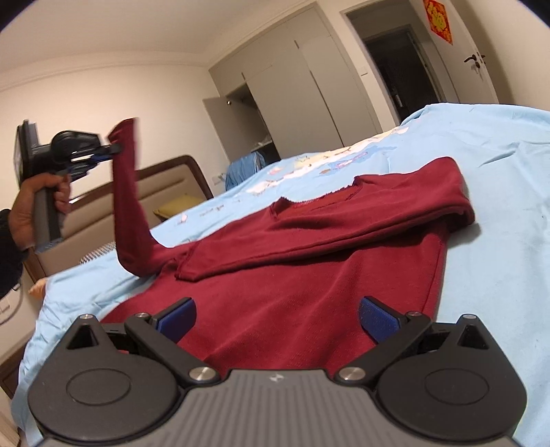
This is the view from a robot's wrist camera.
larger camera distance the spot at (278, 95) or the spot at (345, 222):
the spot at (278, 95)
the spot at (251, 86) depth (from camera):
2.88 m
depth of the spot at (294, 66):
2.51 m
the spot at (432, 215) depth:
0.16 m
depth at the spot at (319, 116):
2.68 m
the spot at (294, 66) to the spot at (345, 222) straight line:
3.02 m
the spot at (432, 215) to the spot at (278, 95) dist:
3.13 m
